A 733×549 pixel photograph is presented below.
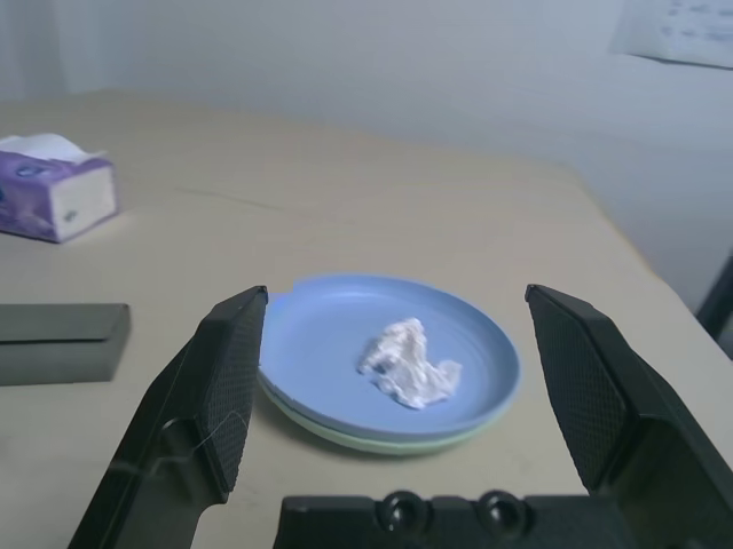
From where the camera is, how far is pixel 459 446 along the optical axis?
0.304 metres

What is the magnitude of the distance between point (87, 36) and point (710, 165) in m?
1.669

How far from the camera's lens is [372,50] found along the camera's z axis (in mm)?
1102

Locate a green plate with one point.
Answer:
(379, 447)

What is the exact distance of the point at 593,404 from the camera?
0.091 meters

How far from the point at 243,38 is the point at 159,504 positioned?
4.182 feet

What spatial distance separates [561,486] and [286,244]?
36.7 centimetres

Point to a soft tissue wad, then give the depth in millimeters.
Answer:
(408, 363), 327 millimeters

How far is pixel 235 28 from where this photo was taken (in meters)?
1.138

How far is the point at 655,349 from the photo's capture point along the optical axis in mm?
437

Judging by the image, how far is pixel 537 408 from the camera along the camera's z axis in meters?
0.349

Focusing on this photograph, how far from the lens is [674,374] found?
397mm

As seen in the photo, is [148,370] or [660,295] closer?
[148,370]

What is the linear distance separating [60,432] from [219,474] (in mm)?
237

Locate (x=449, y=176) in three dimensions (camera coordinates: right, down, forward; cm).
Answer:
(18.1, -19.5, 90.8)

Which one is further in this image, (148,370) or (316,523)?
(148,370)

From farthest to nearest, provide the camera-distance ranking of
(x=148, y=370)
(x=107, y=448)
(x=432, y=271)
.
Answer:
(x=432, y=271)
(x=148, y=370)
(x=107, y=448)

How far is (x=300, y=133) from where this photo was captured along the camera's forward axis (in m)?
1.052

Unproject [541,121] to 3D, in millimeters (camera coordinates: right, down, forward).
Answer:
(446, -373, 1102)
